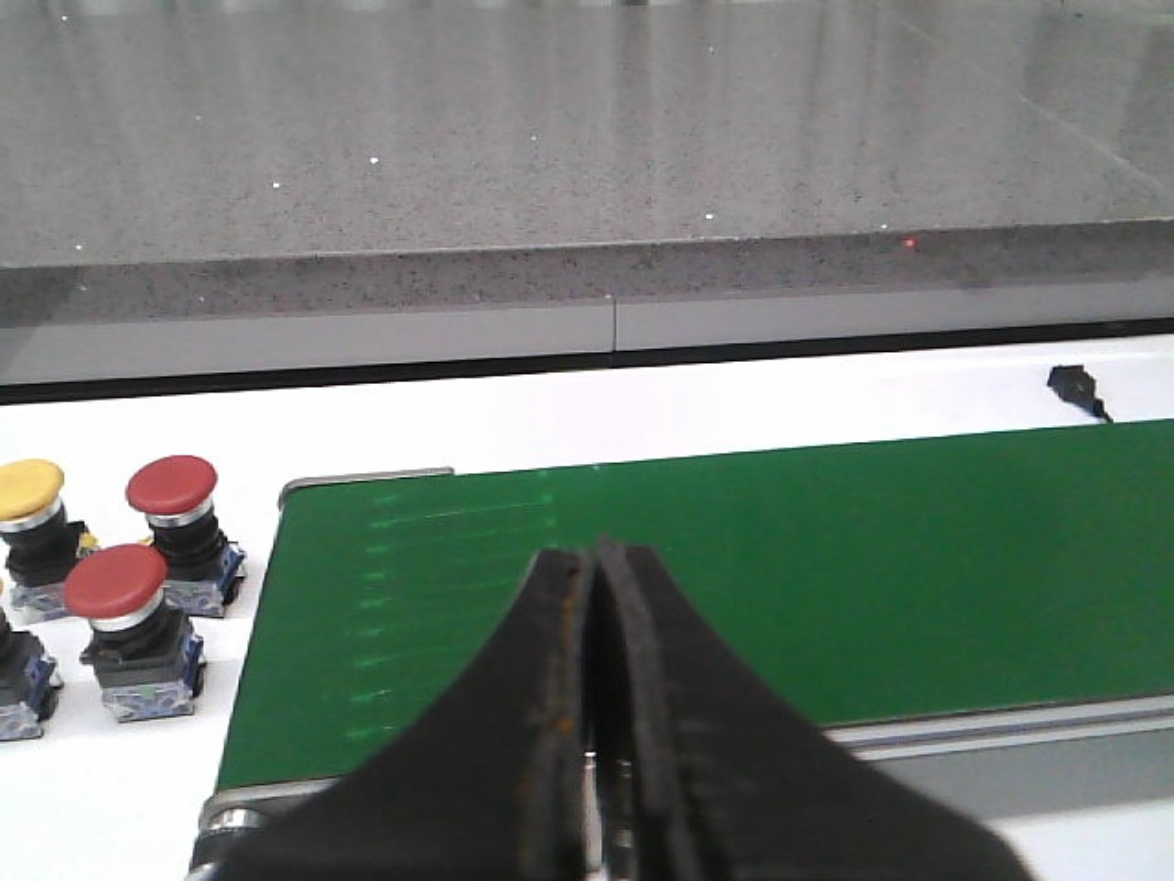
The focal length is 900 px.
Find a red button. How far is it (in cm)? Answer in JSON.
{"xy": [173, 485], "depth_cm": 40.9}
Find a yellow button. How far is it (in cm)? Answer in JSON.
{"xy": [30, 481], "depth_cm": 41.1}
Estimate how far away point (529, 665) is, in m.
0.08
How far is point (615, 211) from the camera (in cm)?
59.9
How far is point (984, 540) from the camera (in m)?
0.38
